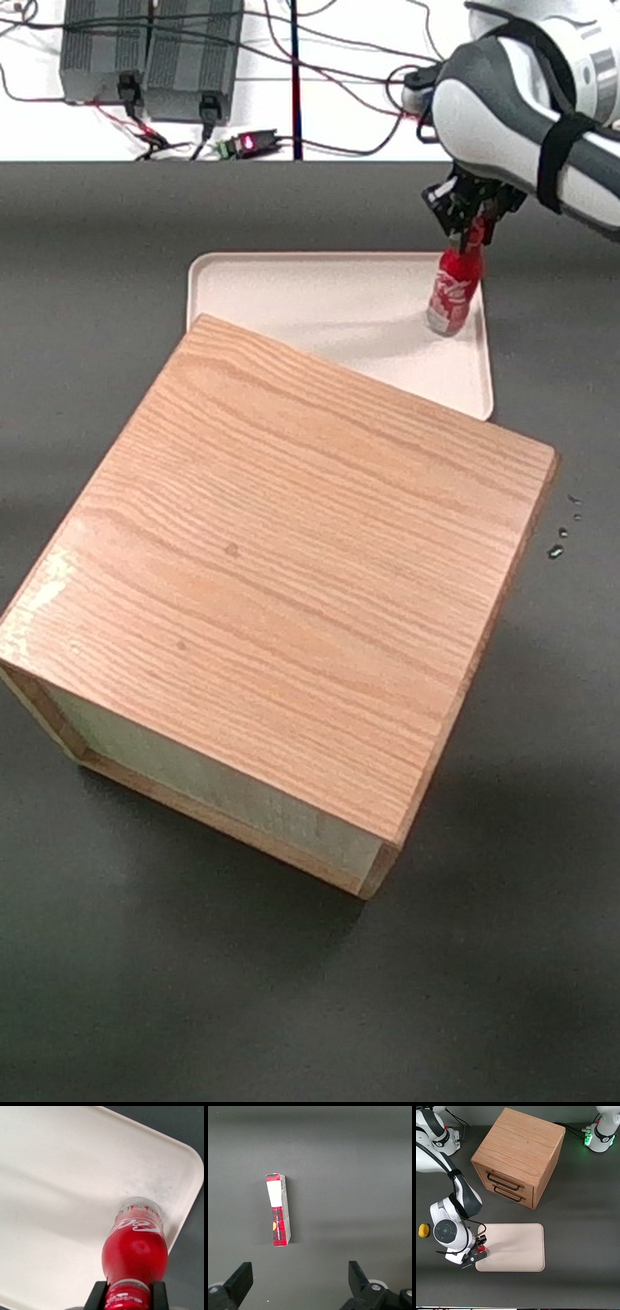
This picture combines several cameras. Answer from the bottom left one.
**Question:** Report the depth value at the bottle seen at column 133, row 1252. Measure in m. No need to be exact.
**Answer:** 0.16 m

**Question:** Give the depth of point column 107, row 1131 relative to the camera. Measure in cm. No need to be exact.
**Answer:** 29 cm

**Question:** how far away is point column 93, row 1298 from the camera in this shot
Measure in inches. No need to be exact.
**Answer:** 5 in

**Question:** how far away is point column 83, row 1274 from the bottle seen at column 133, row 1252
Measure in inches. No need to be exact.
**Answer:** 7 in

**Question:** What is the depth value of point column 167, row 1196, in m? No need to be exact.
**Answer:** 0.30 m

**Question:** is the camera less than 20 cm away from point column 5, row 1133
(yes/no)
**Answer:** no

